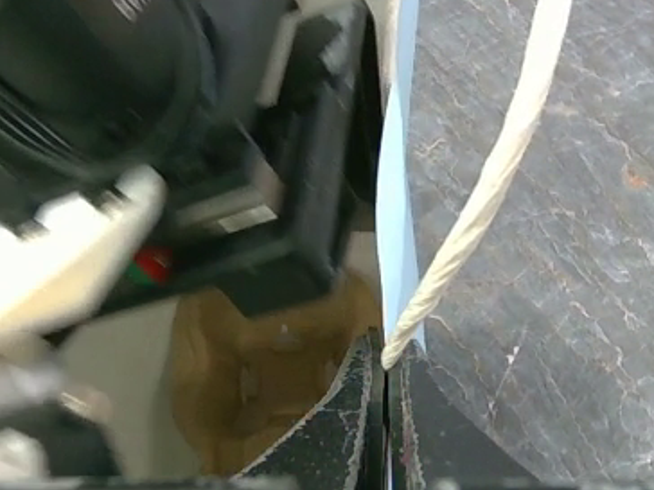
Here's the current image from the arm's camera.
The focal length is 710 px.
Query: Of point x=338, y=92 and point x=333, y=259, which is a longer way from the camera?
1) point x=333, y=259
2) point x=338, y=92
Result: 2
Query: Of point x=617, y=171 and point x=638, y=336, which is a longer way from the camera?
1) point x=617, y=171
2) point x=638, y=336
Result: 1
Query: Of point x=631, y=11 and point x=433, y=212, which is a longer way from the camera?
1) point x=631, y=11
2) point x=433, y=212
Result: 1
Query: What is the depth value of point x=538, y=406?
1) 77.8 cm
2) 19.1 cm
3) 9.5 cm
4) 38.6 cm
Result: 4
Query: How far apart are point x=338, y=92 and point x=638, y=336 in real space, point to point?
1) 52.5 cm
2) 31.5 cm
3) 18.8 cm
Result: 2
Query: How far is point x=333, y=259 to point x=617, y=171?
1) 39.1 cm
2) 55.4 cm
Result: 1
